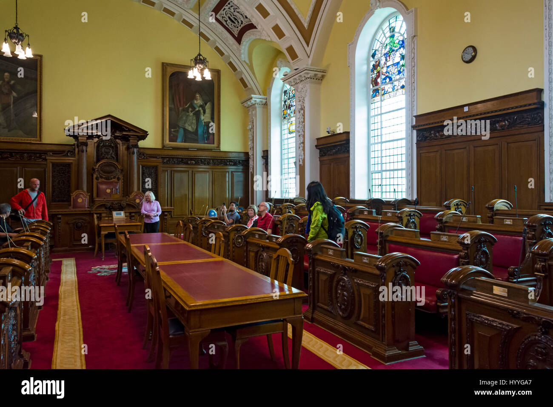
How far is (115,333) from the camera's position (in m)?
4.46

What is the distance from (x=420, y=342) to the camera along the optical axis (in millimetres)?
4062

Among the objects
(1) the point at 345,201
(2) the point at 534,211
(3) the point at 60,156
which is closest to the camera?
(2) the point at 534,211

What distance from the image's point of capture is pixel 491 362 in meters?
2.52

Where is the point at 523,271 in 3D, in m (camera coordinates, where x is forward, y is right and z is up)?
(4.15, 2.54, -0.70)

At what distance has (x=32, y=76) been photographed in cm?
1379

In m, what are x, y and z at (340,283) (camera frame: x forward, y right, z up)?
(4.26, 0.68, -0.84)

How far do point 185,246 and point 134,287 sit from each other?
856 millimetres

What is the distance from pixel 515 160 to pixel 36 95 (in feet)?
47.5

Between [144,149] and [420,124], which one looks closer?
[420,124]

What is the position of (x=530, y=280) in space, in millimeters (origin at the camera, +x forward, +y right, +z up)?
(4090, 2573, -782)

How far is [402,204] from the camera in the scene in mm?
9344

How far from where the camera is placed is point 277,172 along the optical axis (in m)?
16.4

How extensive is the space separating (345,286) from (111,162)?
11.4 m

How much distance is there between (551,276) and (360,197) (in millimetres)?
8754

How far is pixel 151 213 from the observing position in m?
9.27

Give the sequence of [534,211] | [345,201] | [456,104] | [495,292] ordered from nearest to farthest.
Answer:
[495,292] → [534,211] → [456,104] → [345,201]

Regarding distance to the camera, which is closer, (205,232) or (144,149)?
(205,232)

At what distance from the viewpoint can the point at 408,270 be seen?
12.4 feet

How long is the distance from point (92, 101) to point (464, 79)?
12347mm

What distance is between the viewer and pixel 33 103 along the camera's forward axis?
13.8 m

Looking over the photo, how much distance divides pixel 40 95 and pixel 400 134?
11979 millimetres

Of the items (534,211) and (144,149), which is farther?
(144,149)
